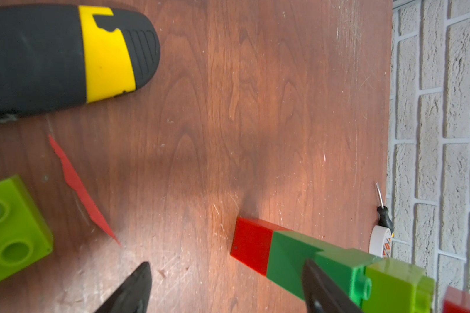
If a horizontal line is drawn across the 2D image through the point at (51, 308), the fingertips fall above it.
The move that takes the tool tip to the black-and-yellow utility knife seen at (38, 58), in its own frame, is 75 millimeters to the left, 85 millimeters up and 23 millimeters forward.
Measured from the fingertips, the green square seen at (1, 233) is 89 millimeters away.
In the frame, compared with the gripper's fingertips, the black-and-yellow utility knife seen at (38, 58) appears higher.
